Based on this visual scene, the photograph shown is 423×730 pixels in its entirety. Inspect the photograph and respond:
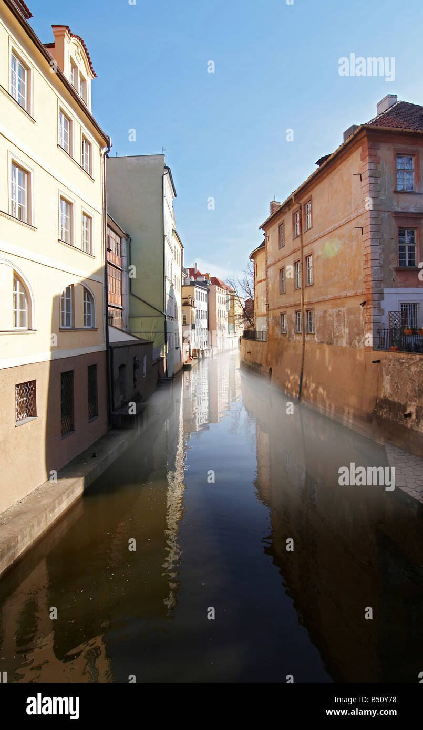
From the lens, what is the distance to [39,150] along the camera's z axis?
915cm

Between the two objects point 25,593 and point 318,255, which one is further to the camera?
point 318,255

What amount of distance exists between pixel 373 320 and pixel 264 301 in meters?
19.2

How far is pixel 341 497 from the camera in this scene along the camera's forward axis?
1002cm

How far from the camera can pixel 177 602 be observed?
595cm

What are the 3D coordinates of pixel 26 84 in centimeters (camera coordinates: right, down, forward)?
(-380, -574, 880)

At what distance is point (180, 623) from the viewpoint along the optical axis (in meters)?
5.48

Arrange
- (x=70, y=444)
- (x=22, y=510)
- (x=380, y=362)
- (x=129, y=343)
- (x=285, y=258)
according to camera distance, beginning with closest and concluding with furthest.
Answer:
1. (x=22, y=510)
2. (x=70, y=444)
3. (x=380, y=362)
4. (x=129, y=343)
5. (x=285, y=258)

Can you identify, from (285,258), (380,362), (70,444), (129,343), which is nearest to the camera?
(70,444)

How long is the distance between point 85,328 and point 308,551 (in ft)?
26.6

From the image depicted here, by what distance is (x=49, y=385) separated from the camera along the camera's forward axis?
941 cm

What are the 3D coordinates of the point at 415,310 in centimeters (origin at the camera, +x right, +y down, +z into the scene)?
(723, -194, 1520)

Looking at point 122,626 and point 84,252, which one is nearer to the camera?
point 122,626

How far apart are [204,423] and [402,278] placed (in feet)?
30.9

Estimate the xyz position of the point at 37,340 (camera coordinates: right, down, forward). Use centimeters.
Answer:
(-360, -51, 890)

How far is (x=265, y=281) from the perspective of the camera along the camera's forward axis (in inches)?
1300

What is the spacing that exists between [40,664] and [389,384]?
38.0 feet

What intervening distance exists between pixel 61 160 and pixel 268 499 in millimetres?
9494

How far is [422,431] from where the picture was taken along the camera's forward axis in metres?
11.1

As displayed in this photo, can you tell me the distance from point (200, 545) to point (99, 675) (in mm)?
3119

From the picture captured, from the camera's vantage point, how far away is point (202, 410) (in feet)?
68.1

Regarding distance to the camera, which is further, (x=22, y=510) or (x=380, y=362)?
(x=380, y=362)

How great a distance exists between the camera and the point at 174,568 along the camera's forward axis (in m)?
6.83
